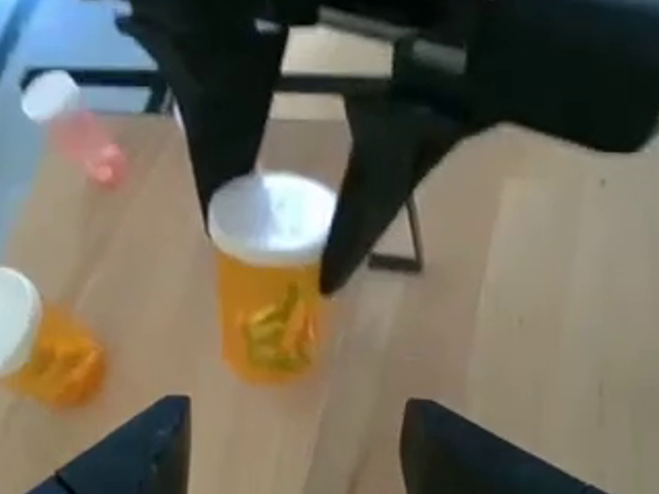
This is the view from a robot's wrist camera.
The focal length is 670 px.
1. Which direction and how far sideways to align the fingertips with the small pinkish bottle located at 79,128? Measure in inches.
left by 3.5 inches
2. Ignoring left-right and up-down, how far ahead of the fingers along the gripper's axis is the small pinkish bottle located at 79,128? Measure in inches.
9.4 inches
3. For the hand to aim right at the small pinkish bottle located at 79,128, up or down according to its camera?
up
